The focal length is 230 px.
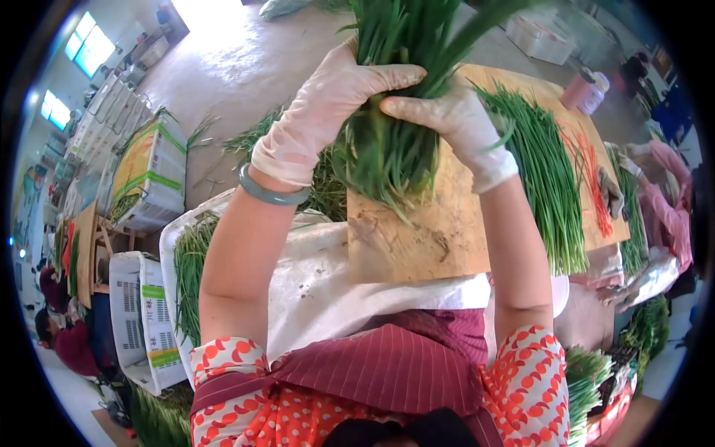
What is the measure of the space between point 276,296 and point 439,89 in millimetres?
433

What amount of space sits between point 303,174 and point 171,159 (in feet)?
4.302

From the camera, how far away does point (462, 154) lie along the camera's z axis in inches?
7.32

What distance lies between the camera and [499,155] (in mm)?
167

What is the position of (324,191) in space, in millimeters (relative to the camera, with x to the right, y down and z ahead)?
(-128, -111, 809)

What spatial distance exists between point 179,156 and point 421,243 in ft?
4.739

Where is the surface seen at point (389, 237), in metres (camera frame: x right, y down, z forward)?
(0.052, 0.028, 0.412)

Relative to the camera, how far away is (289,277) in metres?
0.442

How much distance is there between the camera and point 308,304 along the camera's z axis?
40.6 cm

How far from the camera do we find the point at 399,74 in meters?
0.145

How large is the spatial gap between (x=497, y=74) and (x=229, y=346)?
34.37 inches

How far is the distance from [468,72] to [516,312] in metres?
0.638

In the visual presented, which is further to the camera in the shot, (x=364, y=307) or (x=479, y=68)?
(x=479, y=68)

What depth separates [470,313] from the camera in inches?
14.65

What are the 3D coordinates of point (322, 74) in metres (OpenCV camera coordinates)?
(-0.030, -0.116, 0.150)

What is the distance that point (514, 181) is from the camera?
17.6cm

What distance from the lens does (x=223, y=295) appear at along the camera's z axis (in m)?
0.185

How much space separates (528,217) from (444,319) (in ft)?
0.824

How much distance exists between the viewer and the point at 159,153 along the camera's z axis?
83.2 cm
